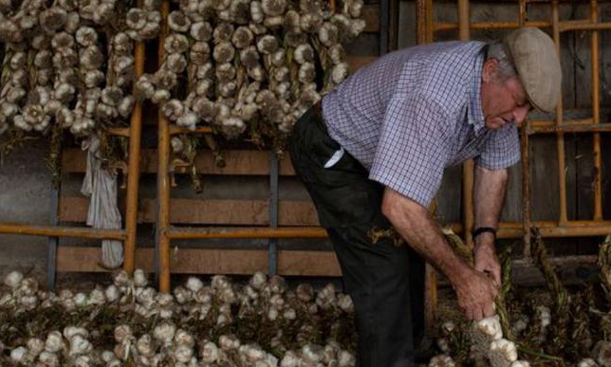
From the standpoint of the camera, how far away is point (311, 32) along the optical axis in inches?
159

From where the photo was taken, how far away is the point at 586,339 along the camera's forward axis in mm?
3436

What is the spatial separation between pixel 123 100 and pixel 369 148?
153 cm

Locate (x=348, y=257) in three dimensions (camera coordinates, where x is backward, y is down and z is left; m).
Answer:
(-3.11, 0.25, -0.14)

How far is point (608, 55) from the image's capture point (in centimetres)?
427

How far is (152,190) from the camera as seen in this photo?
15.1 feet

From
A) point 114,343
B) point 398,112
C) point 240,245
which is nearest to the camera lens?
point 398,112

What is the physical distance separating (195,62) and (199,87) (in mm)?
120

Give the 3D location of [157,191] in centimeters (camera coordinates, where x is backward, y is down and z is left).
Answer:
(-455, 4, 70)

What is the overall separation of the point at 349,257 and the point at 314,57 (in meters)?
1.29

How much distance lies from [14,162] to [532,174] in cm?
251

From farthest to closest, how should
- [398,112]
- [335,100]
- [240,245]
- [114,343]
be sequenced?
[240,245] → [114,343] → [335,100] → [398,112]

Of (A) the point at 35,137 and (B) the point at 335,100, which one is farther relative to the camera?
(A) the point at 35,137

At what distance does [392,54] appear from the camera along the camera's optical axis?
3.05 meters

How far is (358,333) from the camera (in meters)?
3.15

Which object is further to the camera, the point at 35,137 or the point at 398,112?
the point at 35,137

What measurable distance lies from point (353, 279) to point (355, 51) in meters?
1.66

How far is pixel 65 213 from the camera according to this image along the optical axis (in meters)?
4.63

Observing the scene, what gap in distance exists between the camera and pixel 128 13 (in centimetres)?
414

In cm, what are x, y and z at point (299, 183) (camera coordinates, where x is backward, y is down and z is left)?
(-454, 0, 3)

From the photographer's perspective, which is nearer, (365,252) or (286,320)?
(365,252)

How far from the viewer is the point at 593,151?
13.6 feet

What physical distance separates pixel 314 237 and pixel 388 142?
1800 millimetres
